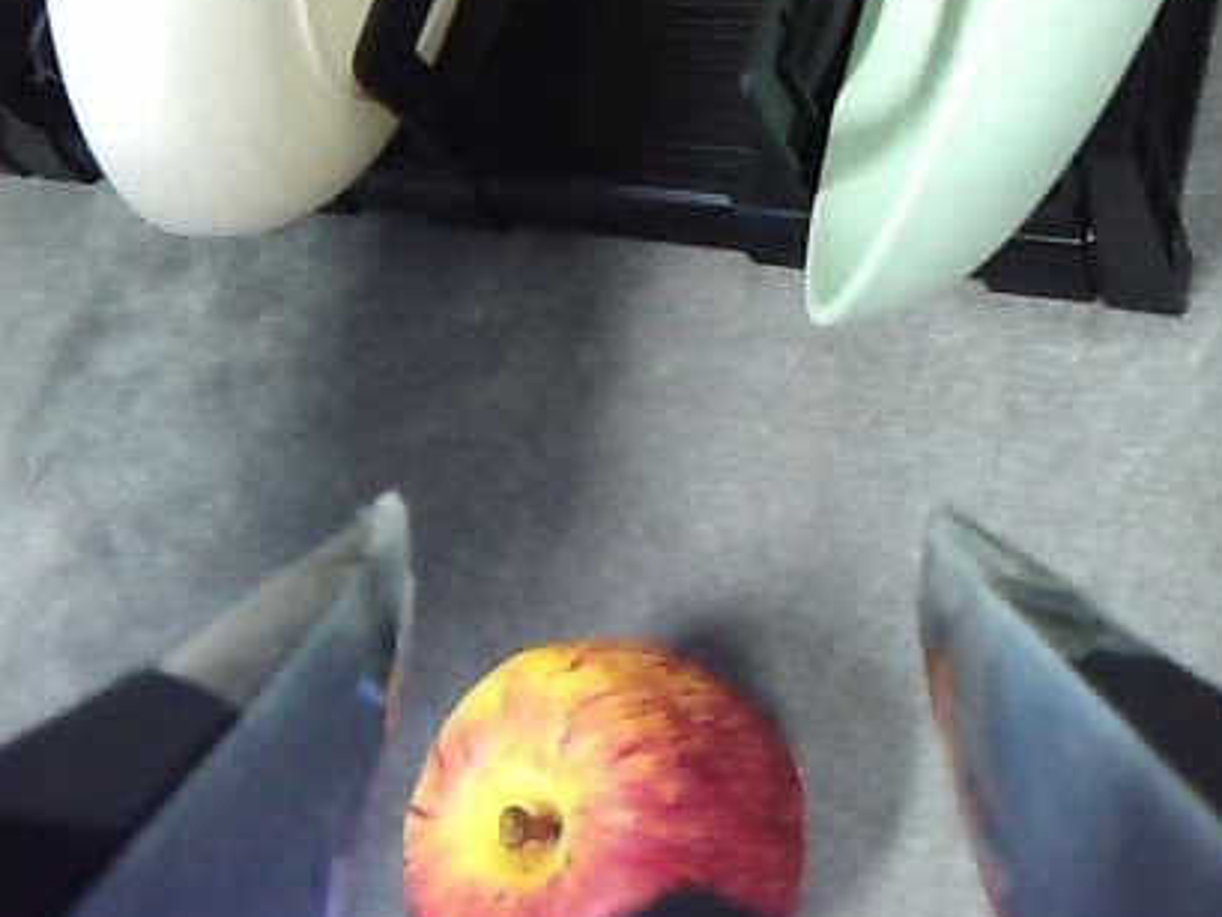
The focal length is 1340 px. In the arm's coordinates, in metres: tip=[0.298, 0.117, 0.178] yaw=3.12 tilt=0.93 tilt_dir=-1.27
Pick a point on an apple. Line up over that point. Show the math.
Apple: at (599, 804)
Where the gripper would land: (983, 785)
Offset right in the picture: about -0.056 m
Offset up in the picture: about -0.009 m
Picture right, in the arm's axes = (cos(yaw), sin(yaw)) = (cos(3.12), sin(3.12)) = (-1.000, 0.022)
Picture up, in the arm's axes = (-sin(yaw), cos(yaw)) = (-0.022, -1.000)
Move = offset right * picture right + offset up * picture up = -0.056 * (-1.000, 0.022) + (-0.009) * (-0.022, -1.000) = (0.056, 0.008) m
Goal = tip + move = (0.298, 0.117) + (0.056, 0.008) = (0.354, 0.125) m
Distance to move = sqrt(0.056^2 + 0.008^2) = 0.057 m
Lined up already (within 0.02 m)? 0.057 >= 0.02, so no
